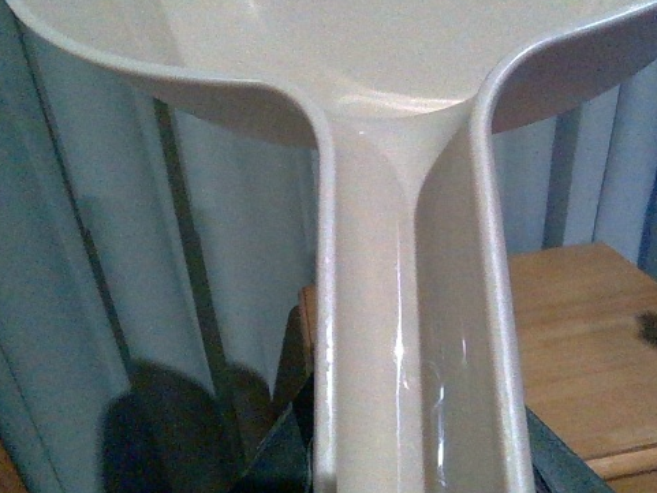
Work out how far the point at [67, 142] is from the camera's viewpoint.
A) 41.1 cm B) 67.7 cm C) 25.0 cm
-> B
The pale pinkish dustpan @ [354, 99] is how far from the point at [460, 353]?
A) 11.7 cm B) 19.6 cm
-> A
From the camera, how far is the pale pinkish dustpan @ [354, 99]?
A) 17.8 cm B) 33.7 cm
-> A
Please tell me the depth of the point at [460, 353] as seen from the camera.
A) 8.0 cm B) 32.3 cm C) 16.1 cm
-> A
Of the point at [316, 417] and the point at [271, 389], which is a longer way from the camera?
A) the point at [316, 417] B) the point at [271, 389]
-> B
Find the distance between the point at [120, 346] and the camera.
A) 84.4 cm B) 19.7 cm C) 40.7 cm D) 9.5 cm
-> A
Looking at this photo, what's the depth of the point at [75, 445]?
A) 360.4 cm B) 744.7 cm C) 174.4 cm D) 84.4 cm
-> D
